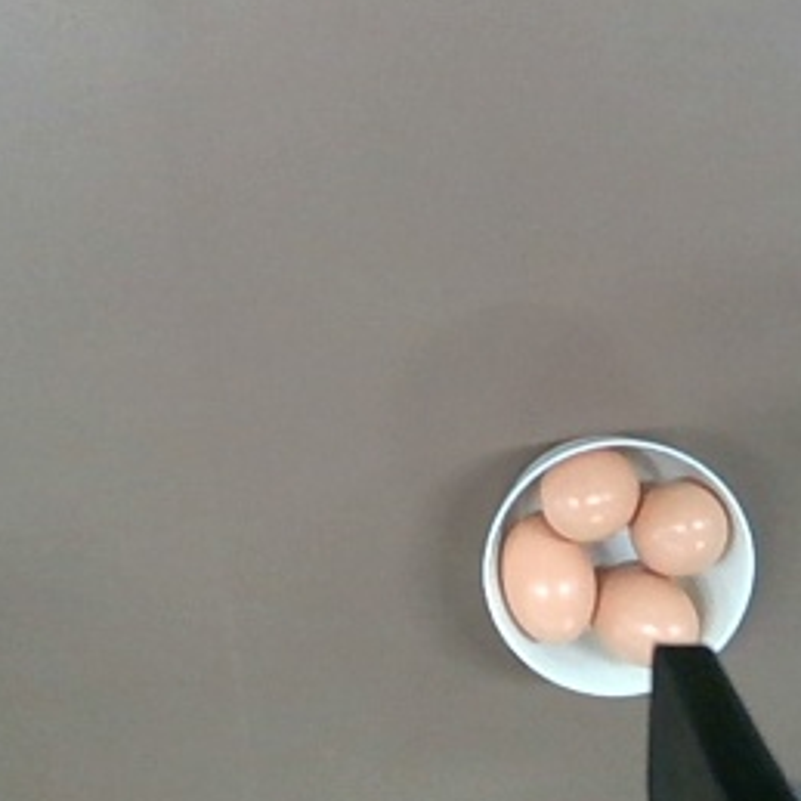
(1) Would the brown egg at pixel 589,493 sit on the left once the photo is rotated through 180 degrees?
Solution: yes
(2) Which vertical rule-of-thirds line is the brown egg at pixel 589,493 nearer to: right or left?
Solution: right
